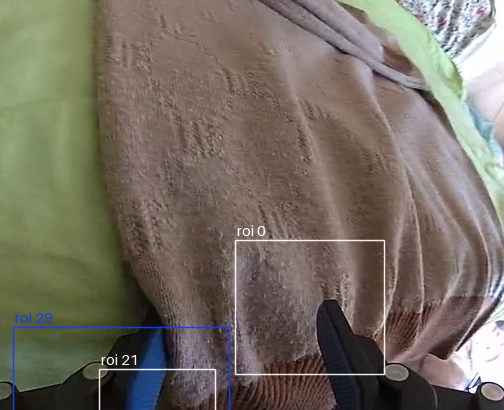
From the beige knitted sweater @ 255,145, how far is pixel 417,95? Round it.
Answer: 37 cm
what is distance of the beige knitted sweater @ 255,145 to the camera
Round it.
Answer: 15 cm
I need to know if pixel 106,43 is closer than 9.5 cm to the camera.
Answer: no
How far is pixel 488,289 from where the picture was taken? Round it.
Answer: 28 cm
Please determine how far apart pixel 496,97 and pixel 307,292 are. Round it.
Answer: 188 cm
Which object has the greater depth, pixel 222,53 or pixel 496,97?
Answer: pixel 496,97
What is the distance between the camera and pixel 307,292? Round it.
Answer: 13 cm
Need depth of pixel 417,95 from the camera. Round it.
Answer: 42 cm
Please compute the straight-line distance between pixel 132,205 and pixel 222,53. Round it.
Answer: 11 cm
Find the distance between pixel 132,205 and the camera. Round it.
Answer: 11 cm
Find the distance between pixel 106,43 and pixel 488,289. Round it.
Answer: 38 cm
